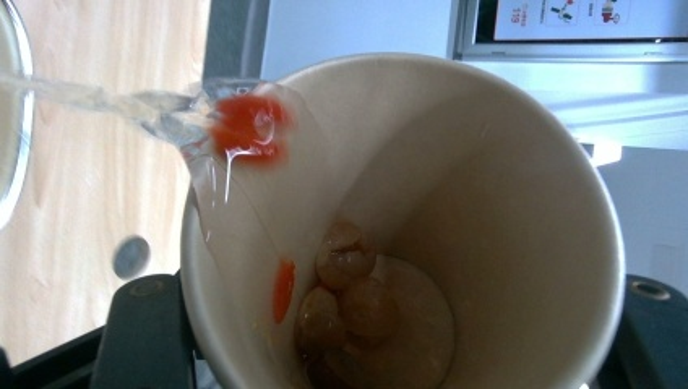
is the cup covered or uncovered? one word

Uncovered

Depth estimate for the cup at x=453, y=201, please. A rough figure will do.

113 millimeters.

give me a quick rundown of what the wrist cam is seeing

The camera looks down into a pale cup with some brownish, translucent round pieces at the bottom and a small red-orange piece on the inner wall. A clear utensil holding something red-orange is at the cup's rim. Dark gripper parts show on both sides, with a light wood-look surface at the left.

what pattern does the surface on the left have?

light wood grain

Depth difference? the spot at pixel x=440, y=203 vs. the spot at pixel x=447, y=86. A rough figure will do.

31 millimeters.

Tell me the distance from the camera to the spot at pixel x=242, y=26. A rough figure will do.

1504 millimeters.

